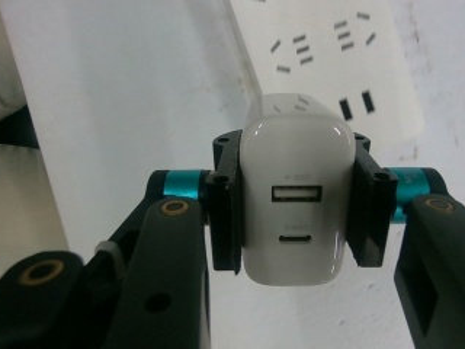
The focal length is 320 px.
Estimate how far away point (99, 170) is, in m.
0.209
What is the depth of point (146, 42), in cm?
20.5
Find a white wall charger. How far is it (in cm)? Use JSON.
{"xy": [298, 138], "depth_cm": 8.9}
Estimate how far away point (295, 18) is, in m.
0.179
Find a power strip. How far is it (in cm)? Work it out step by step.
Pixel: (321, 47)
Opposite edges: (255, 90), (400, 45)
Apparent span = √((400 - 255)² + (90 - 45)²) = 152 px
Physical span ≈ 8.8 cm
Distance from the camera = focal length × physical span / apparent span = 320 × 8.8 / 152 = 18.5 cm
